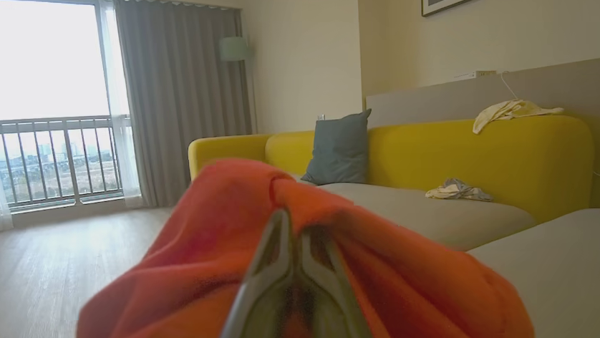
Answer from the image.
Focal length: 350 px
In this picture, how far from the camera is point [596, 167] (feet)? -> 4.2 feet.
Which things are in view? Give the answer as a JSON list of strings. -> ["gripper", "orange-red fabric", "yellow sofa", "grey-blue cushion", "pale yellow cloth", "crumpled whitish cloth", "grey curtain", "window", "railing", "lamp", "floor", "wall", "picture frame"]
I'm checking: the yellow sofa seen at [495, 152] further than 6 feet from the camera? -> No.
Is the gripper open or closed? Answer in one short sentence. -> The gripper is closed on some fabric.
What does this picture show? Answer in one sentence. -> A gripper holds a piece of orange-red fabric in a living room with a yellow sofa, a cushion, some loose cloths, grey curtains and a bright window with a railing outside.
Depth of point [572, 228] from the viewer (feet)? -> 3.0 feet.
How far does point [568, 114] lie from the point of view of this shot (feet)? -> 4.4 feet.
